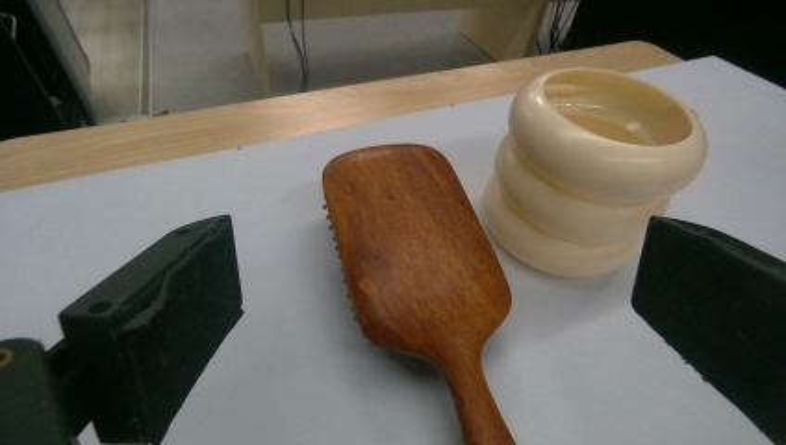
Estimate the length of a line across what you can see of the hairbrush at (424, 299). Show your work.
Physical span: about 8.0 cm
Edges: (356, 320), (503, 276)
Apparent span = sqrt((503 - 356)^2 + (320 - 276)^2) = 153 px
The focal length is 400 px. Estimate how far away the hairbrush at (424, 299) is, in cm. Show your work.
Depth = focal length * physical span / apparent span = 400 * 8.0 / 153 = 20.9 cm
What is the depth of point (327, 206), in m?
0.232
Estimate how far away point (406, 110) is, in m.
0.414
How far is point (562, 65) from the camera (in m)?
0.515
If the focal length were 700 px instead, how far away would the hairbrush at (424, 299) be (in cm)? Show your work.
Depth = focal length * physical span / apparent span = 700 * 8.0 / 153 = 36.6 cm
